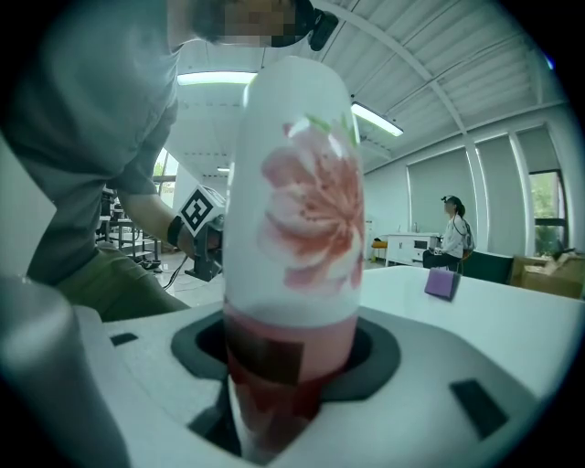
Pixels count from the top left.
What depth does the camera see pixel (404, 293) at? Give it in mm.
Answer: 459 mm
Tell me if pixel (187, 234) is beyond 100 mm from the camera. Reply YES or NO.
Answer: YES
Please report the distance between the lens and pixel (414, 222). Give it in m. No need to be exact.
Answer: 2.49 m
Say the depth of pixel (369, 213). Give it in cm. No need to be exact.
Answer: 374 cm
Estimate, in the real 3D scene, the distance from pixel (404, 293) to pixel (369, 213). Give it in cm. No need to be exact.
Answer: 389 cm
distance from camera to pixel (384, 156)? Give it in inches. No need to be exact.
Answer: 104 in
